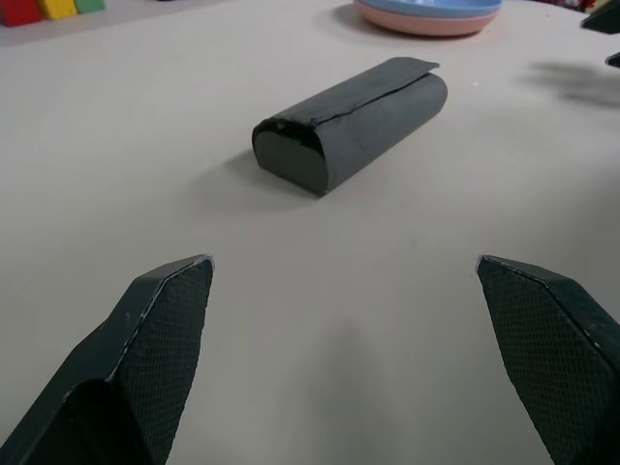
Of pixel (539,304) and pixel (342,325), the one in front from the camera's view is pixel (539,304).
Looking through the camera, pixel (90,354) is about 2 inches away.
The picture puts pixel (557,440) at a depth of 3 inches.
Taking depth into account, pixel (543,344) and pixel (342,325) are 3 inches apart.
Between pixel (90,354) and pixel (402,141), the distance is 9 inches.
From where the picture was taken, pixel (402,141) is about 10 inches away.
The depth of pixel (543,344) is 3 inches.
